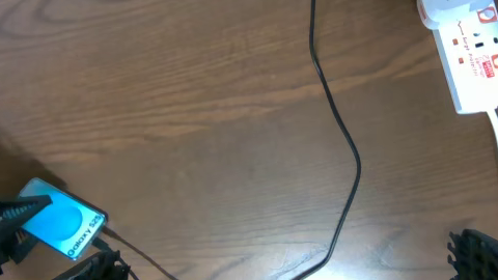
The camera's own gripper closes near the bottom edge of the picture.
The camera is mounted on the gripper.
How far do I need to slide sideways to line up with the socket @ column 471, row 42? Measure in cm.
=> 21.9 cm to the right.
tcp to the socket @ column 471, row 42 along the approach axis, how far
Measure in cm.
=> ~31.8 cm.
